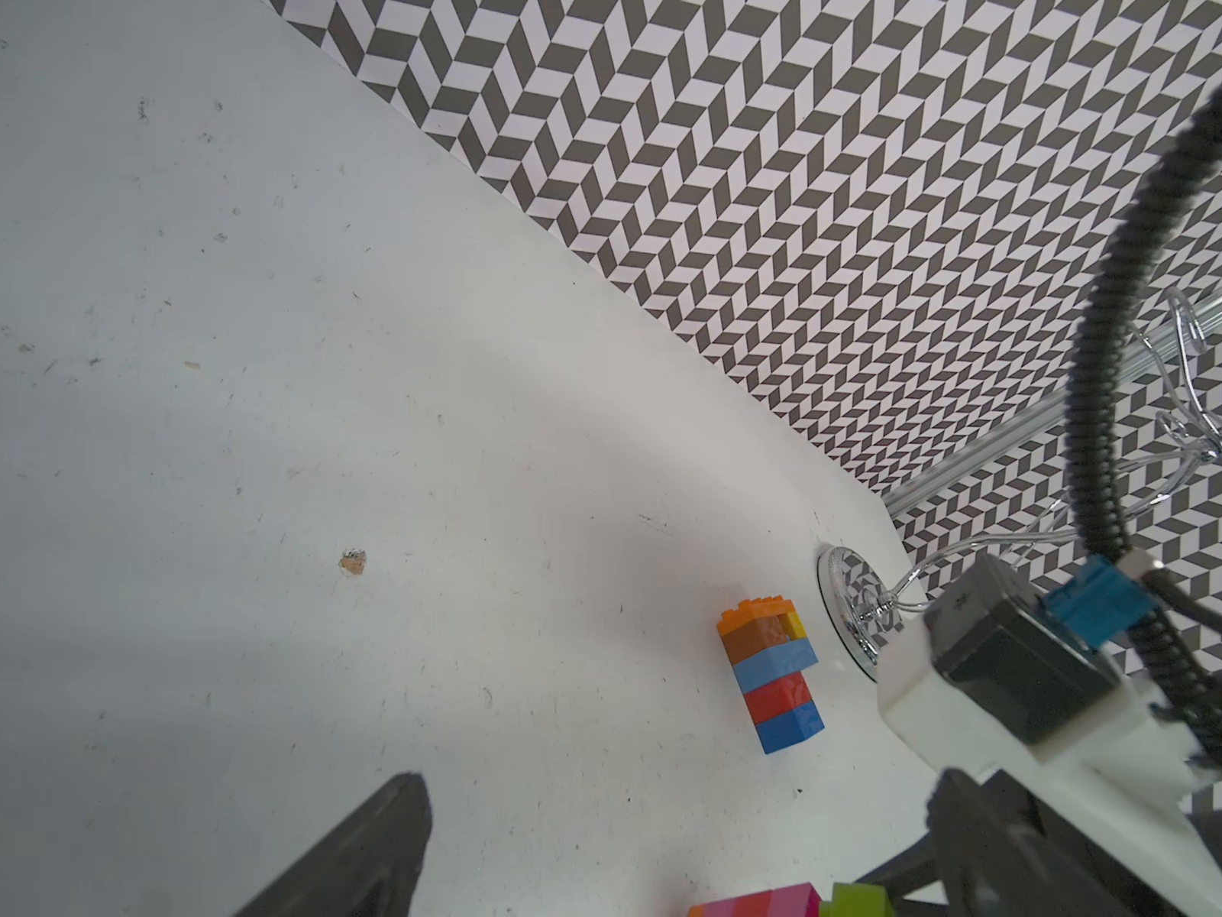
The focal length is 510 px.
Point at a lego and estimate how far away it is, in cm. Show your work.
Location: (793, 727)
Edge pixels: (761, 740), (819, 716)
Size in pixels = sqrt((819 - 761)**2 + (740 - 716)**2) = 63 px
Real size ~ 4.2 cm
Depth = focal length * real size / size in pixels = 510 * 4.2 / 63 = 34.0 cm
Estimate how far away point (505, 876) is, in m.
0.20
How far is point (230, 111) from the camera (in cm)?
28.8
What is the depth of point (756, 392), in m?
0.71
